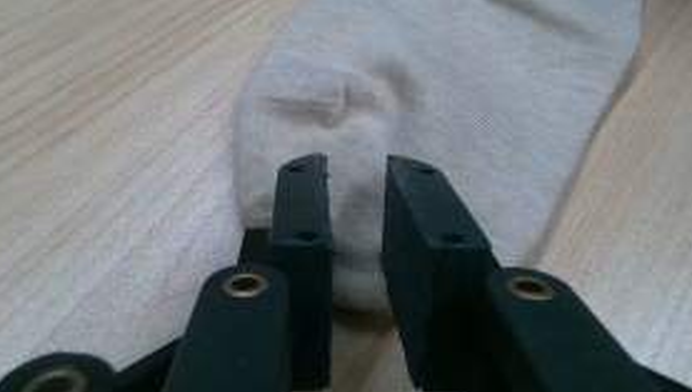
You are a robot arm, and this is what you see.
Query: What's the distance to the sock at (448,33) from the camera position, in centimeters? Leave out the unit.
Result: 14.2
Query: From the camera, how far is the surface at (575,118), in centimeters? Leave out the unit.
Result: 12.8
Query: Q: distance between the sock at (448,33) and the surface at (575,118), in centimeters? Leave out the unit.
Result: 3.8
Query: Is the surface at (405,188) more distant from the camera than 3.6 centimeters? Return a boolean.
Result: True
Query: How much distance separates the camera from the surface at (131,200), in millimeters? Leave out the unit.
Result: 115
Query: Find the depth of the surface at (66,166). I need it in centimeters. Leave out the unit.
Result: 11.7
